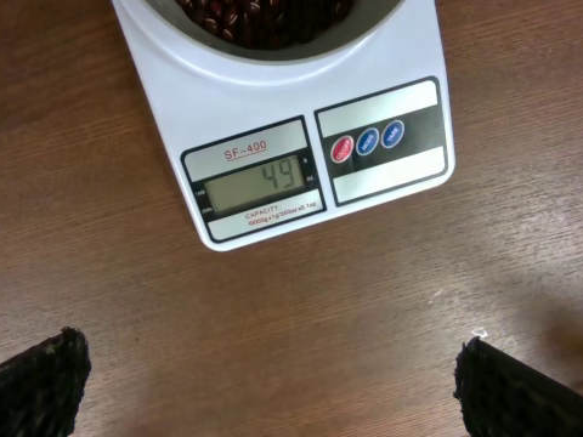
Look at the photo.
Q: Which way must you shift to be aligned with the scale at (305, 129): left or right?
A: Right, judging by the image.
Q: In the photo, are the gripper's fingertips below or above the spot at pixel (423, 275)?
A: In the photo, the gripper's fingertips are below the spot at pixel (423, 275).
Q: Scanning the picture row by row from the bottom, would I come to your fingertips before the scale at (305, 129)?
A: Yes.
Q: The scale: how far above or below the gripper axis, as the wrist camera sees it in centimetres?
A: The scale is 2.3 centimetres up.
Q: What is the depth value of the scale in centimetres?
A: That's 20.9 centimetres.
